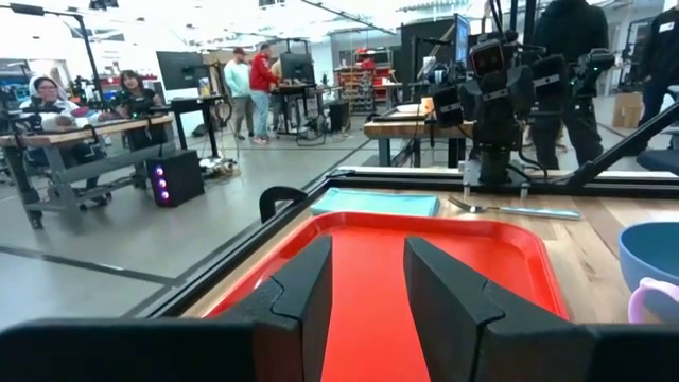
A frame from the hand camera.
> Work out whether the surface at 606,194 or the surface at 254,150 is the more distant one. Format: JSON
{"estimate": "surface at 254,150"}
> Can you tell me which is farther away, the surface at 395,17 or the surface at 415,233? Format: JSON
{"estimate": "surface at 395,17"}
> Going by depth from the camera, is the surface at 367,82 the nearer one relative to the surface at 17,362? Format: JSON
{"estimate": false}
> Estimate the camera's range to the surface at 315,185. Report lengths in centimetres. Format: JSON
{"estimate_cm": 79.9}
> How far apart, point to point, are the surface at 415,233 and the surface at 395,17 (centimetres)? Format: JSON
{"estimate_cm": 574.2}
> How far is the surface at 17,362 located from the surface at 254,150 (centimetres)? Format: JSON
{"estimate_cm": 561.9}
